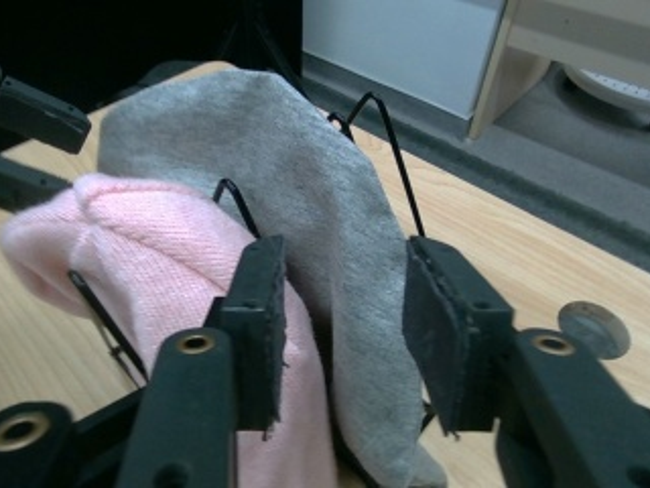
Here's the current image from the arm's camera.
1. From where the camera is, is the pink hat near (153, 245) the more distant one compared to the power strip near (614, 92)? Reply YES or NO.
NO.
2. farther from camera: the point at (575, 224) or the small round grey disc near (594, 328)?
The point at (575, 224) sits farther back.
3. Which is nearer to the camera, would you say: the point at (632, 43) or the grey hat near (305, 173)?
That's the grey hat near (305, 173).
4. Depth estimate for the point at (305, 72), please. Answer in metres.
Roughly 1.77 m from the viewpoint.
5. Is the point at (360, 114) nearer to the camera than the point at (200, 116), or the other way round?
The point at (200, 116).
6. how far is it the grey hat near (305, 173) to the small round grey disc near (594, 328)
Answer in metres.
Roughly 0.28 m in a straight line.
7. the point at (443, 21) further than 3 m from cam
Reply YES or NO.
NO.
